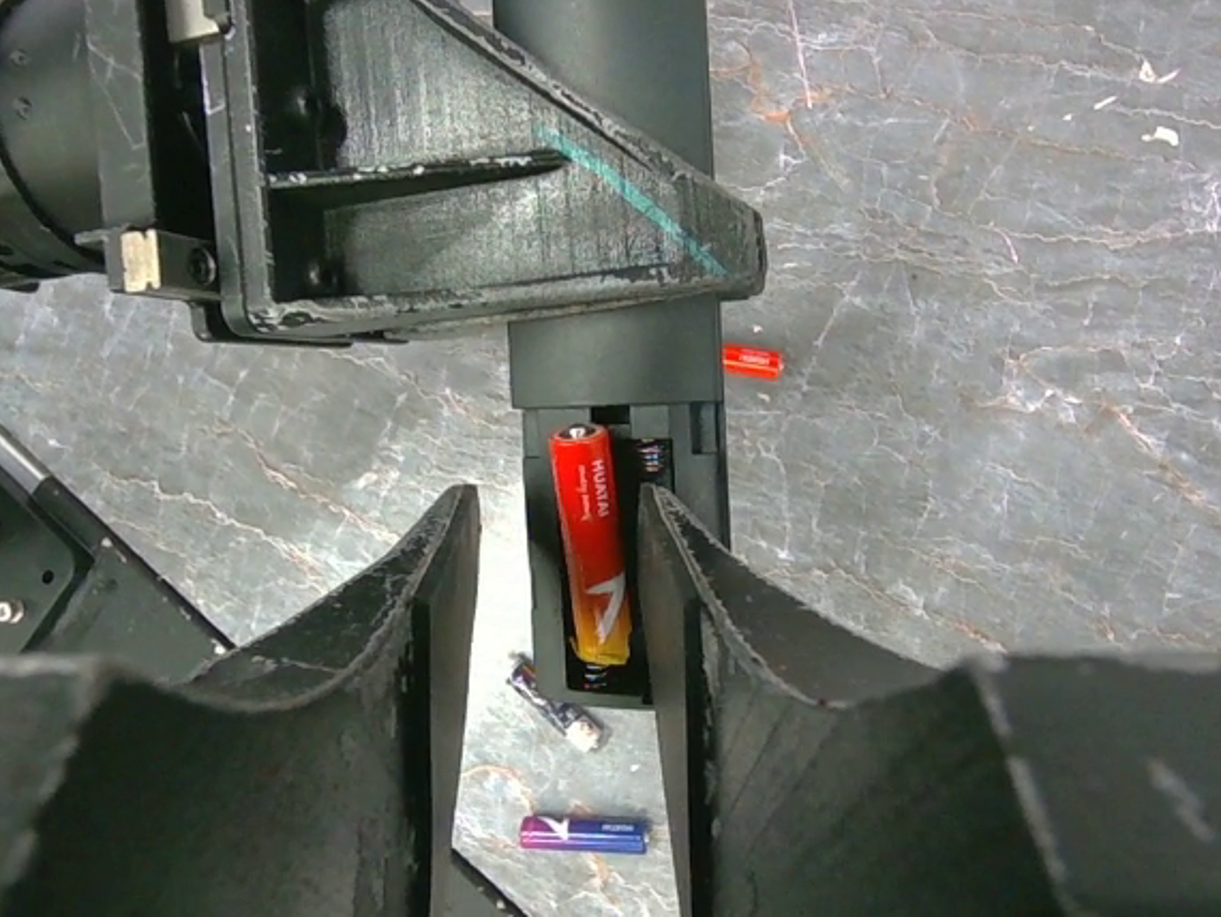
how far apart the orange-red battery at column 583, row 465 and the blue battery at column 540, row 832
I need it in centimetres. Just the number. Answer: 19.6
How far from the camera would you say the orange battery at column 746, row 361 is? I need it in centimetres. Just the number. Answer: 30.1
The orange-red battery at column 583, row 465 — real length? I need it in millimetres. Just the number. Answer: 43
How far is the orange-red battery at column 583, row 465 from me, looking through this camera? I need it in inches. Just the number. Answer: 5.6
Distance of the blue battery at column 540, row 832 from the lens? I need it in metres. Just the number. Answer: 0.284
